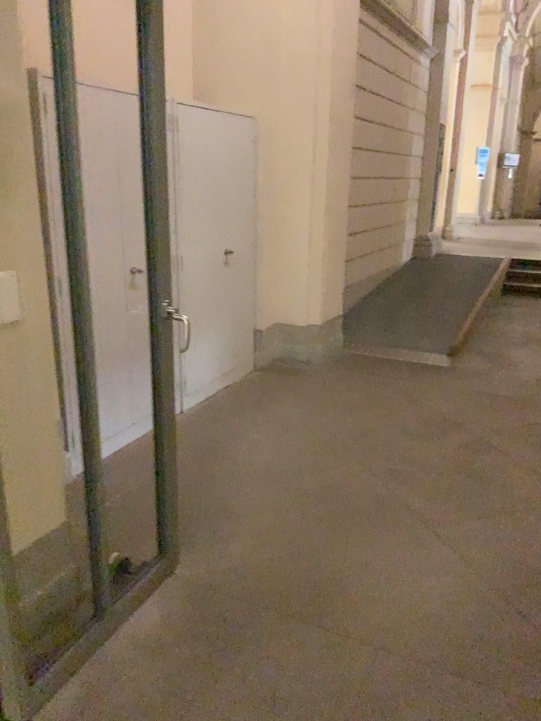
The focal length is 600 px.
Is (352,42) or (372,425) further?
(352,42)

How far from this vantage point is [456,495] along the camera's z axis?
2945 mm

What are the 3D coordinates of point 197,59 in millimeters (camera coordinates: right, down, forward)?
(-533, -2145, 4320)

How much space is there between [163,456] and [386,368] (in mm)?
2968

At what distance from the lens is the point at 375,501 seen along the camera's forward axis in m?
2.89

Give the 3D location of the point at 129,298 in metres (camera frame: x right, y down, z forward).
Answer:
(-0.46, -0.19, 1.93)

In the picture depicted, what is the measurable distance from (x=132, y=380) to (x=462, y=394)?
298cm

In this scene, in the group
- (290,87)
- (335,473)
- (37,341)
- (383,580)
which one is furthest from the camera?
(290,87)

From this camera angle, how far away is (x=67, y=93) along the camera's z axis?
1519 mm

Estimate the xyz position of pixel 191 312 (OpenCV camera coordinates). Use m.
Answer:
(-0.51, -0.29, 3.82)

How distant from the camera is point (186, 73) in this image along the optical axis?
4340 millimetres

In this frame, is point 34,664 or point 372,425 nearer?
point 34,664

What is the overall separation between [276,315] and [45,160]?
3.25 meters

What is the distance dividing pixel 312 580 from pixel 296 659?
16.0 inches

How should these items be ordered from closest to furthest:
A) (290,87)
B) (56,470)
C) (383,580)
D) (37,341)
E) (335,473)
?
(37,341) → (56,470) → (383,580) → (335,473) → (290,87)

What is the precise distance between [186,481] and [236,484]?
0.26 m

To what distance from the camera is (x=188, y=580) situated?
2.30 m

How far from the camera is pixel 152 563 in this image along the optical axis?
89.3 inches

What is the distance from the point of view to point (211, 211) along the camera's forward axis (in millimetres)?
3902

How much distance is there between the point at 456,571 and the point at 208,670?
1.06 meters

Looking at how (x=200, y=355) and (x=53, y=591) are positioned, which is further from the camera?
(x=200, y=355)

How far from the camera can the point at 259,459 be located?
10.8 feet

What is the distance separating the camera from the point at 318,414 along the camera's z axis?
3.94 metres
